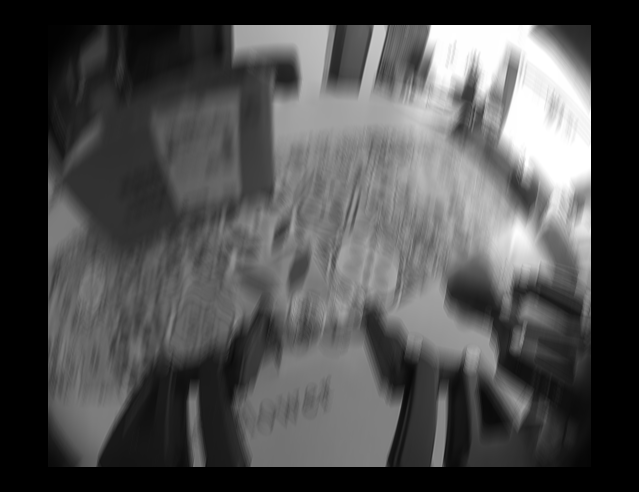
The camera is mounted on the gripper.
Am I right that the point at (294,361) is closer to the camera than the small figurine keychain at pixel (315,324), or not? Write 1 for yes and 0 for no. 0
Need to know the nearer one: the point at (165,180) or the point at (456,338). point at (165,180)
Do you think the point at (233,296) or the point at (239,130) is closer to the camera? point at (239,130)
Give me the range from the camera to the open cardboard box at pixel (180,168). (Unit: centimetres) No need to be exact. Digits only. 15
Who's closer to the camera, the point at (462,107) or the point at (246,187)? point at (246,187)
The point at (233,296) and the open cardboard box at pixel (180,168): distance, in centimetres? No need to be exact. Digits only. 14
